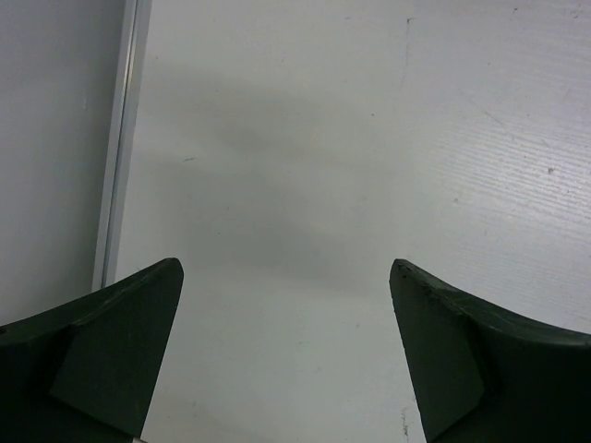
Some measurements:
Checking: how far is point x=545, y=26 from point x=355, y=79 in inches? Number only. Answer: 4.3
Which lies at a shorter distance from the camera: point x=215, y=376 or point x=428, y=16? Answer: point x=428, y=16
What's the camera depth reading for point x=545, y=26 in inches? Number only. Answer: 8.0
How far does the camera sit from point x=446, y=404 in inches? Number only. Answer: 3.7
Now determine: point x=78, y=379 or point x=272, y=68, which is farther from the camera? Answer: point x=272, y=68
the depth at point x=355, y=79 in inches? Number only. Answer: 9.2
